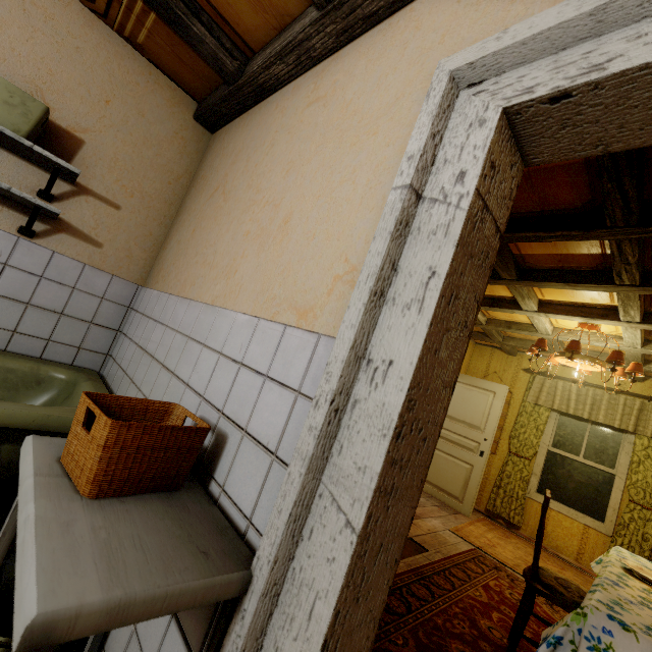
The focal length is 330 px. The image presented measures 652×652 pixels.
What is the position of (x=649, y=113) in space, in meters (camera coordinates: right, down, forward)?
(0.69, -0.45, 0.69)

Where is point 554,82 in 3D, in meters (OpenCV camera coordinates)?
(0.51, -0.54, 0.73)

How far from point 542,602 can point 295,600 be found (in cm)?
384

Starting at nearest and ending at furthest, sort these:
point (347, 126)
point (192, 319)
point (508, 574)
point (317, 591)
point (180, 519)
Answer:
point (317, 591), point (180, 519), point (347, 126), point (192, 319), point (508, 574)

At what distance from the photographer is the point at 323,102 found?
148 cm

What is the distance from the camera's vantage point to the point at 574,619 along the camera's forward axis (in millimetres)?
1292

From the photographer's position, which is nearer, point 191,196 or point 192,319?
point 192,319

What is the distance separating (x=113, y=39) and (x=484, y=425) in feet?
20.0

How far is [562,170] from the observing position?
1.90 meters

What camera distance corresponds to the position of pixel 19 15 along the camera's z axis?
1835 millimetres

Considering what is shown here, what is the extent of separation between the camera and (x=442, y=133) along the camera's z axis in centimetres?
89

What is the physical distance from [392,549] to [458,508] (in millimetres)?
5219

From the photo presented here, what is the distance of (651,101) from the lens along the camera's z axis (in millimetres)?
670

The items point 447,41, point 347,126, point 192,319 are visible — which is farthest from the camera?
point 192,319

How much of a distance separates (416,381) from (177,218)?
236cm

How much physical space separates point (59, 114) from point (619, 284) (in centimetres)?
413

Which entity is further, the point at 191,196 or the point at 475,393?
the point at 475,393

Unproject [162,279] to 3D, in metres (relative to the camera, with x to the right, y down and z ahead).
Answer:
(-1.10, -0.31, 2.19)

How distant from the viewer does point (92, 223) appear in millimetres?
2195

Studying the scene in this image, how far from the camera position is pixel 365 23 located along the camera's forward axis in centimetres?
139

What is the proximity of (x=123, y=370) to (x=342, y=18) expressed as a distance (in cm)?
221

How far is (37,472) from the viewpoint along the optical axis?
0.82 meters

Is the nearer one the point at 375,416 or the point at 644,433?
the point at 375,416
